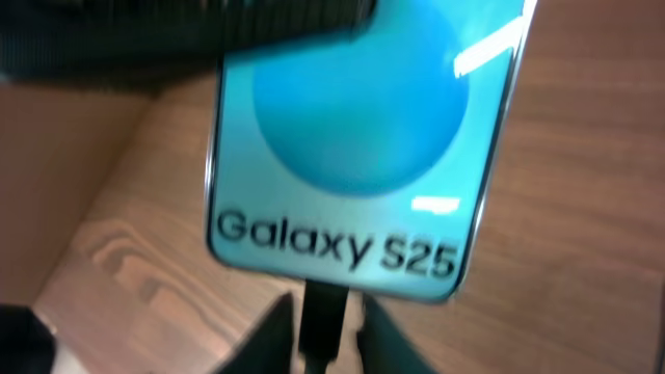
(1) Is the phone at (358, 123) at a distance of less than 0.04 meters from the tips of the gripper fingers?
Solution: No.
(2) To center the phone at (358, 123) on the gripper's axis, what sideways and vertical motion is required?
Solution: 0.007 meters to the right, then 0.051 meters up.
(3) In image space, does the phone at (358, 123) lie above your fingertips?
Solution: Yes.
